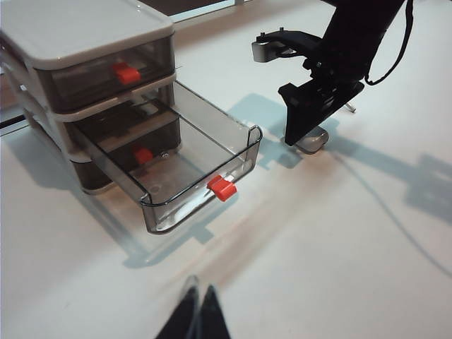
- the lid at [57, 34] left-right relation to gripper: left
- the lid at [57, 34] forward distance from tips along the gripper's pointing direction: 23 centimeters
